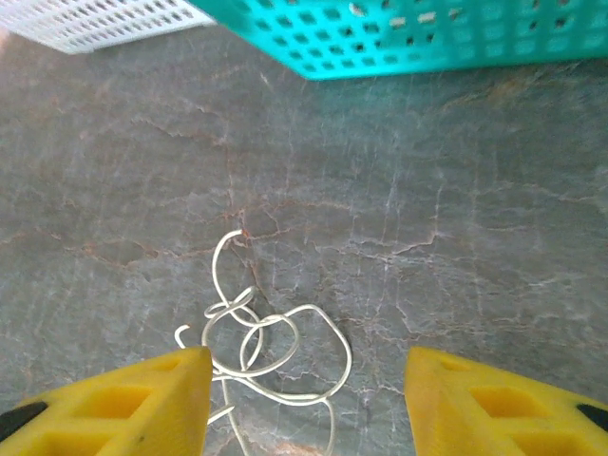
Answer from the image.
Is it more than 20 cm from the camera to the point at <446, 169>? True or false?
False
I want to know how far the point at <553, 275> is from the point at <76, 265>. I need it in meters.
The actual distance between the point at <553, 275> and the point at <76, 265> is close to 0.279 m.
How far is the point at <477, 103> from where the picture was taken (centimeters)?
The z-distance from the camera to the point at <477, 103> is 16.4 cm.
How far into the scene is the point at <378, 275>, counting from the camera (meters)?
Seen from the camera, the point at <378, 275> lies at a depth of 0.161 m.
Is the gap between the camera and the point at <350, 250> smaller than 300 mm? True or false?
True
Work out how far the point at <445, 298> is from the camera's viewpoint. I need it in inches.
The point at <445, 298> has a depth from the camera of 5.8 in.
